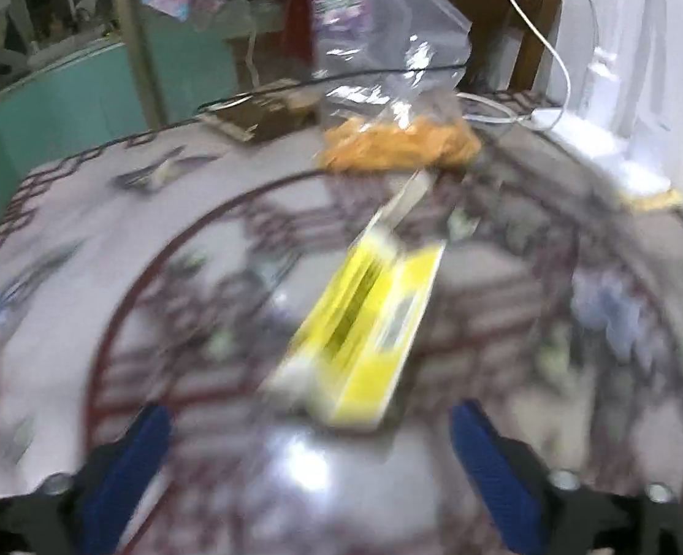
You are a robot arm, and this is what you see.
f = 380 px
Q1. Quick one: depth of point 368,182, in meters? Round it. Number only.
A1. 0.35

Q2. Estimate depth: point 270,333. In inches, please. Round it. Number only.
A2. 9

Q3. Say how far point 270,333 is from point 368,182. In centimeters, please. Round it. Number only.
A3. 18

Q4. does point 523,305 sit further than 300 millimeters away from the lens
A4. no

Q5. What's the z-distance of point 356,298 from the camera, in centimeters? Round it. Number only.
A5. 20

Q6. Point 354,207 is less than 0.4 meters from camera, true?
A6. yes

